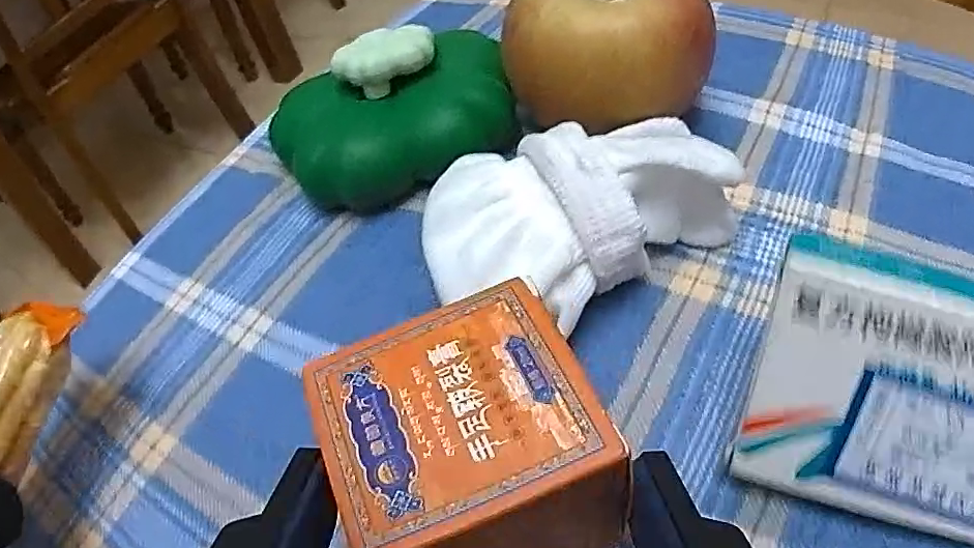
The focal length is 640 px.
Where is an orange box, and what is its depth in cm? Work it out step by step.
Position in the image: (467, 444)
Opposite edges: (339, 507), (598, 401)
Size in the image = sqrt((598 - 339)^2 + (507 - 401)^2) = 280 px
Actual size ≈ 4.6 cm
Distance from the camera = focal length * actual size / size in the image = 640 * 4.6 / 280 = 10.5 cm
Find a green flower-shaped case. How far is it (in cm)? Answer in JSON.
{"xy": [389, 133], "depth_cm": 20.2}
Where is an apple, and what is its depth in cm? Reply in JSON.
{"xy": [607, 39], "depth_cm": 17.1}
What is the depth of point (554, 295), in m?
0.148
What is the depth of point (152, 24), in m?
0.988
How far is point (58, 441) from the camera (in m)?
0.173
